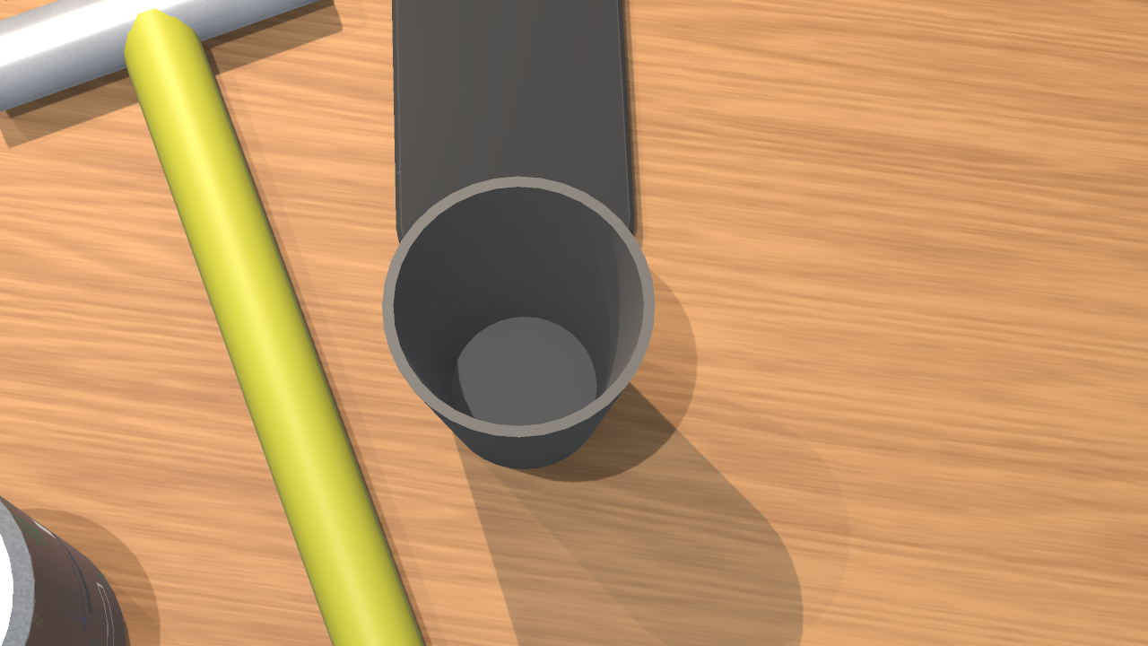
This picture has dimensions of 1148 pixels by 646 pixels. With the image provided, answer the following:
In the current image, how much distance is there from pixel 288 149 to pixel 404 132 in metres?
0.039

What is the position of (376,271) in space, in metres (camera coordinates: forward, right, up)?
(0.595, -0.063, 0.016)

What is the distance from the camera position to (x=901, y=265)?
1.957 ft

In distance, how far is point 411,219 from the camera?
1.939 feet

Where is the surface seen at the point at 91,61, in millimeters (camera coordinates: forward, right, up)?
(594, -153, 83)

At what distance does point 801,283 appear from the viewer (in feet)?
1.950

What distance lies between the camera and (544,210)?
519 mm

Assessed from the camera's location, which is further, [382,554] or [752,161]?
[752,161]

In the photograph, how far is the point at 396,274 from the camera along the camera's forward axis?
19.71 inches

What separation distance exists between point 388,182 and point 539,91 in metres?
0.057

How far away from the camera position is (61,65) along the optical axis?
0.592 m

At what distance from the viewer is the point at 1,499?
0.470 m

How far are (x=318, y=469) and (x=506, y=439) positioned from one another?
0.080 m

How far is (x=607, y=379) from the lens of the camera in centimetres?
55.6

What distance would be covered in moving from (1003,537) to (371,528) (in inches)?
7.53

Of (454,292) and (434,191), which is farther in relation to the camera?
(434,191)
